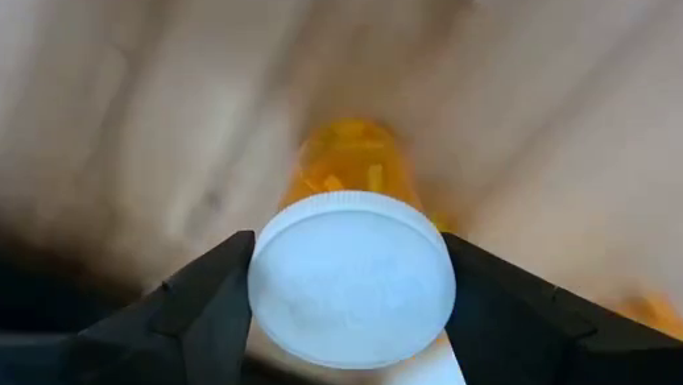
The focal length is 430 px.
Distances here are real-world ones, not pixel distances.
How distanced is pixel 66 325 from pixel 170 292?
13.8 centimetres

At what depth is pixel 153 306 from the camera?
64 millimetres

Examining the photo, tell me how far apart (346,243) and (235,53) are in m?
0.086

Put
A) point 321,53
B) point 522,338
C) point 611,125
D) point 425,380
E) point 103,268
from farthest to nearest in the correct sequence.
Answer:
point 425,380
point 103,268
point 611,125
point 321,53
point 522,338

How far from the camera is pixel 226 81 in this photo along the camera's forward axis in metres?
0.146

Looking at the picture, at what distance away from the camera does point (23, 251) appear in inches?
7.07

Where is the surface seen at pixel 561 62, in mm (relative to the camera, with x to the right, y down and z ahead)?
(76, -45, 152)

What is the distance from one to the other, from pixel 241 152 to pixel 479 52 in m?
0.092

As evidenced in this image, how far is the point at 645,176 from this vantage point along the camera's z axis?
180 mm

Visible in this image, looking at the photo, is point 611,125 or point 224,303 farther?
point 611,125

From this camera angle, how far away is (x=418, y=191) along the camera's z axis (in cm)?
17.7

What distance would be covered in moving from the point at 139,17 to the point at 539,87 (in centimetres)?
14.0

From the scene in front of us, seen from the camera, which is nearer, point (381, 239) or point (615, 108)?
point (381, 239)

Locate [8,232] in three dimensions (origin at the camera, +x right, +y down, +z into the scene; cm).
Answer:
(-14.4, 1.8, 17.4)

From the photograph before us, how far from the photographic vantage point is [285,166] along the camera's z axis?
166 millimetres

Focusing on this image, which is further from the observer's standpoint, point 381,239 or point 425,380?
point 425,380

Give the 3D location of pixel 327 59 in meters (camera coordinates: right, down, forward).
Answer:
(-0.005, -0.046, 0.145)

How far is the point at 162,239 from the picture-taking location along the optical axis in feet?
0.596

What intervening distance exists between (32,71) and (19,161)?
0.039 meters

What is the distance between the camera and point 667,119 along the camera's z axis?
166mm

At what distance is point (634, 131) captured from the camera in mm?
168

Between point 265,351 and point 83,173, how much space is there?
127mm

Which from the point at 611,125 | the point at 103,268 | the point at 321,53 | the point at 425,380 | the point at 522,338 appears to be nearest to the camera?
the point at 522,338
